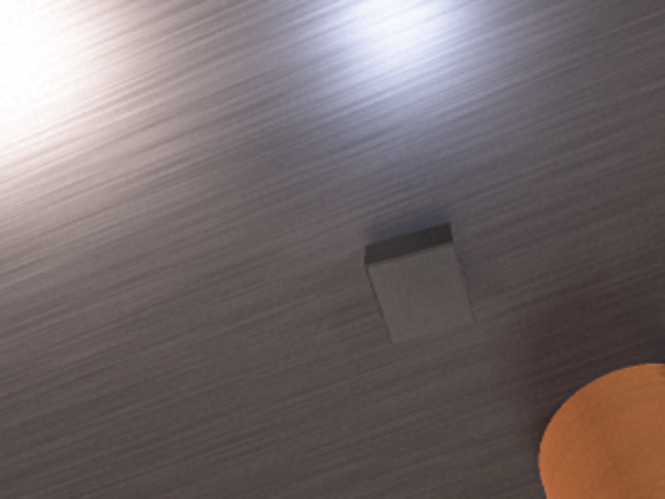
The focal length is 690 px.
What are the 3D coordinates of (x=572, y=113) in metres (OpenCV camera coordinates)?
(0.078, -0.045, 0.214)

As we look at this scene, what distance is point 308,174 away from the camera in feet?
0.75

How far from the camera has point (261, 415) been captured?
0.27 m

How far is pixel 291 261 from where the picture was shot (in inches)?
9.58

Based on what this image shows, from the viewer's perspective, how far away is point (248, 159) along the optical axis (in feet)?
0.75

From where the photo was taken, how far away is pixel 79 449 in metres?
0.28

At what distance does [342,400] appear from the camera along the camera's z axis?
0.874 ft

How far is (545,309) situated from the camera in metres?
0.24

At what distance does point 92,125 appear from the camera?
9.00 inches

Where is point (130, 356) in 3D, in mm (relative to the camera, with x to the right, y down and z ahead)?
(-73, 39, 264)

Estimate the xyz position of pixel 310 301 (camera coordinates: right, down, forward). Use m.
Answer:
(-0.007, 0.018, 0.249)

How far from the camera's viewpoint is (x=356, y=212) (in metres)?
0.23
